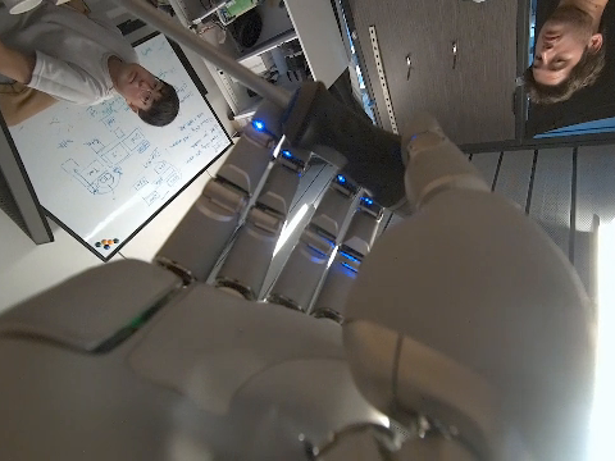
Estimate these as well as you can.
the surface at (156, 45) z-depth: 189.6 cm
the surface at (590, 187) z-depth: 146.6 cm
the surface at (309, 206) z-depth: 229.5 cm
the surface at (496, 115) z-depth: 182.0 cm
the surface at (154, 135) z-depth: 197.0 cm
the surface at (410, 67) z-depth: 189.6 cm
